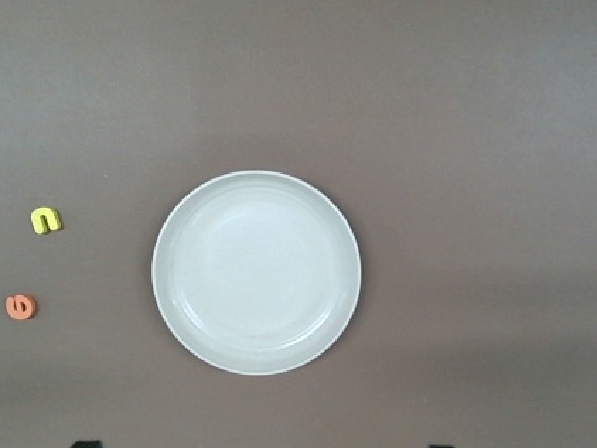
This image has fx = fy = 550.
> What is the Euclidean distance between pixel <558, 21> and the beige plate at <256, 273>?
37.3 cm
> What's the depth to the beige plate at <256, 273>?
54.0 cm
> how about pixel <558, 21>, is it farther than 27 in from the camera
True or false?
false
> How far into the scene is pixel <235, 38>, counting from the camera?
52.3 cm
